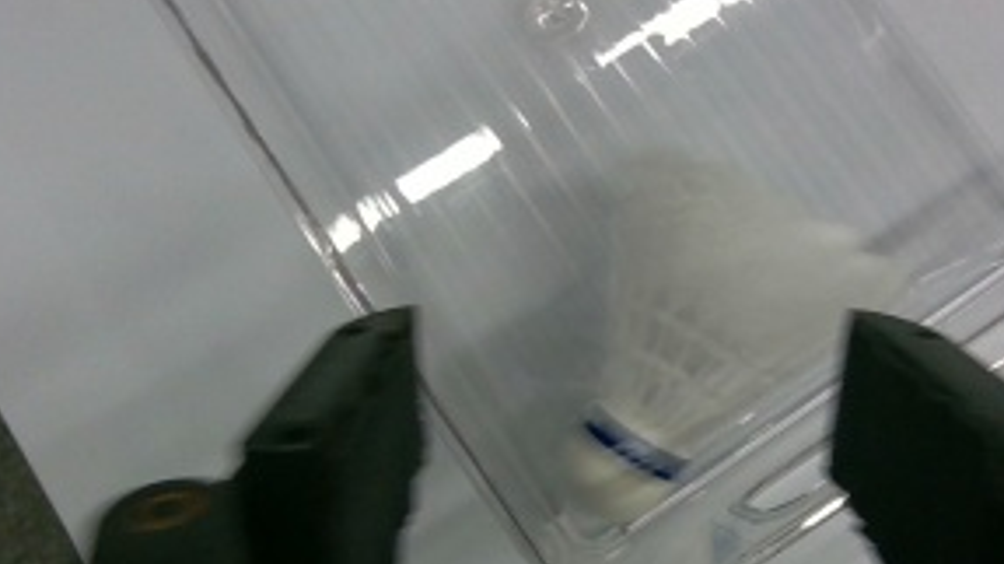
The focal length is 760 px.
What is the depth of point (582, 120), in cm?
20.2
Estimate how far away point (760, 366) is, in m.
0.19
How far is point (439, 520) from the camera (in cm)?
19.1
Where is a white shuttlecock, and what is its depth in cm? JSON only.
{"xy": [736, 274], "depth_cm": 19.5}
